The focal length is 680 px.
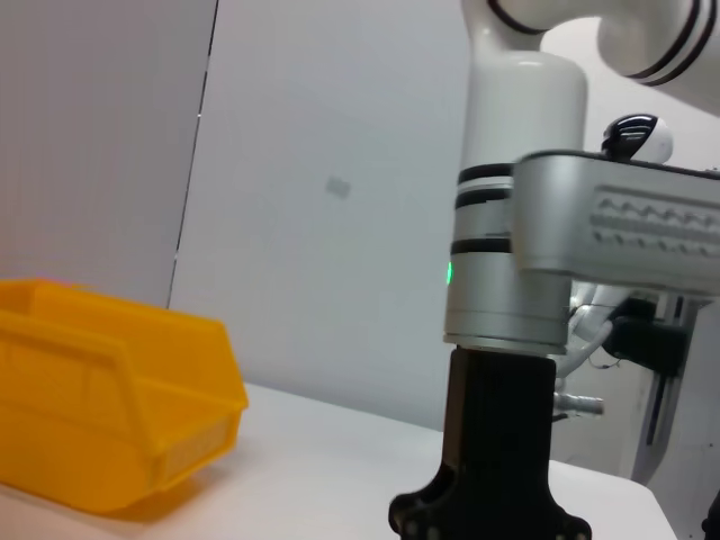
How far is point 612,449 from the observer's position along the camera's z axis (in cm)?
223.6

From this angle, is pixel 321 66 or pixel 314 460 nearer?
pixel 314 460

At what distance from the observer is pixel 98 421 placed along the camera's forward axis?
44.5 cm

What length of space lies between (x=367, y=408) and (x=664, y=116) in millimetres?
1797

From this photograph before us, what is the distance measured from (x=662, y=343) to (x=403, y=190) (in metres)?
1.33

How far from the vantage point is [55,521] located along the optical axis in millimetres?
443

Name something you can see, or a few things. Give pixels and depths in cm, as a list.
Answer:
- yellow bin (101, 411): 44.4 cm

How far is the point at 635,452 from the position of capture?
6.705ft

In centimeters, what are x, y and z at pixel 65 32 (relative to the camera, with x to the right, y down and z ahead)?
(-25.6, -21.6, 61.9)

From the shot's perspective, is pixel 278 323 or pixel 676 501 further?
pixel 676 501

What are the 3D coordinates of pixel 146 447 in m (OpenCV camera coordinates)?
(-0.129, 0.110, 0.434)

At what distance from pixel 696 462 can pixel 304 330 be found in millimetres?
1584

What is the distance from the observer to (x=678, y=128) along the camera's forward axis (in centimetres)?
221.7

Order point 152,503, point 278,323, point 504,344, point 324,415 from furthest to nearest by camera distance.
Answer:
point 278,323 > point 324,415 > point 152,503 > point 504,344

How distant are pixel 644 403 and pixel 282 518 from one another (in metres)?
1.79

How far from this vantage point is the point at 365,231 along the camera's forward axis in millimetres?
861

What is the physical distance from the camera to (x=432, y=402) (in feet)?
2.81

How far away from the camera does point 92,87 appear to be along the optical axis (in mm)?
670
